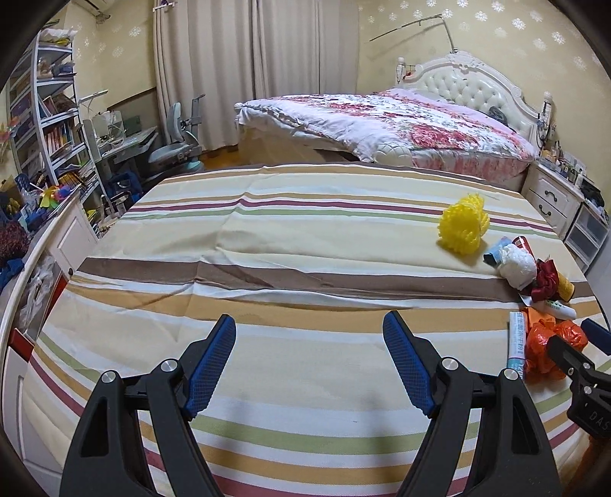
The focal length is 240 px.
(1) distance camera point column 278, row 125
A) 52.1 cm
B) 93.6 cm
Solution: B
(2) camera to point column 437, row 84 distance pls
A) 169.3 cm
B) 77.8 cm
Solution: A
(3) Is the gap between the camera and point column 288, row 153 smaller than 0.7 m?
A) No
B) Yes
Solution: A
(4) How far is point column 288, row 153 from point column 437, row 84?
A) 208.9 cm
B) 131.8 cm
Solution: A
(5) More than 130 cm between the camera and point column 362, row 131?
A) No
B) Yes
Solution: A
